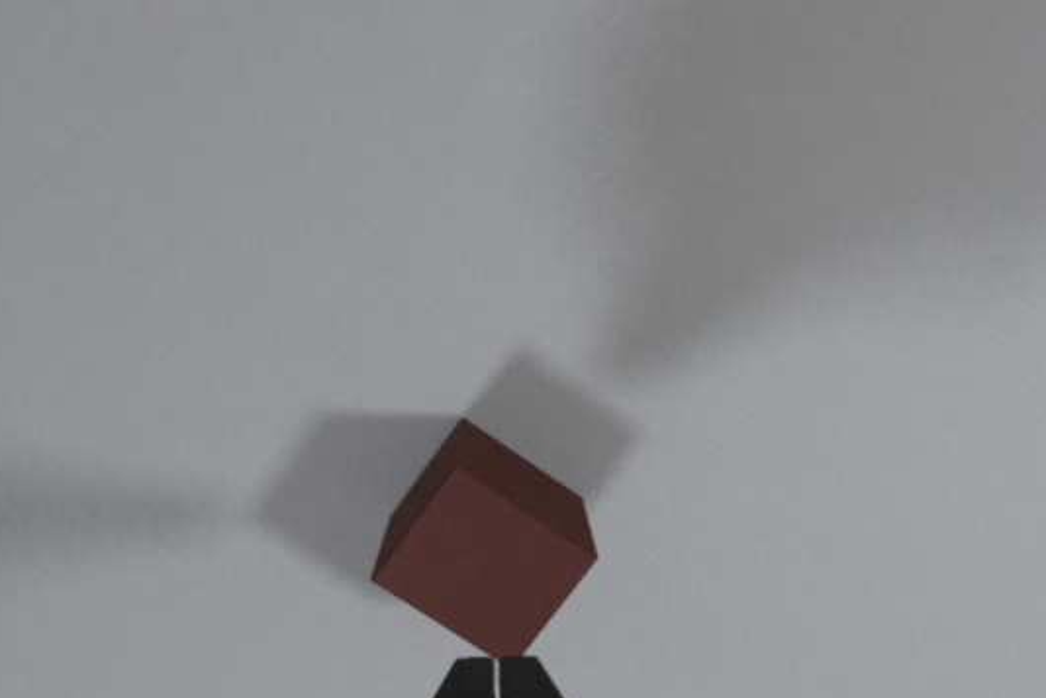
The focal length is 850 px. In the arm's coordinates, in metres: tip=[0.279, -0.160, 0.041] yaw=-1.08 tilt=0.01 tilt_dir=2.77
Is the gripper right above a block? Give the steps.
Block: at (486, 544)
Where the gripper would land: (496, 572)
Gap right in the picture: about -0.001 m
Gap up in the picture: about 0.006 m
Picture right, in the arm's axes = (cos(yaw), sin(yaw)) = (cos(-1.08), sin(-1.08)) = (0.471, -0.882)
Picture up, in the arm's axes = (-sin(yaw), cos(yaw)) = (0.882, 0.471)
Move = gap right * picture right + gap up * picture up = -0.001 * (0.471, -0.882) + 0.006 * (0.882, 0.471) = (0.005, 0.004) m
New position = tip + move = (0.279, -0.160) + (0.005, 0.004) = (0.284, -0.156) m
Length of the move = sqrt(0.005^2 + 0.004^2) = 0.006 m
Lined up (within 0.02 m)? 0.006 < 0.02, so yes
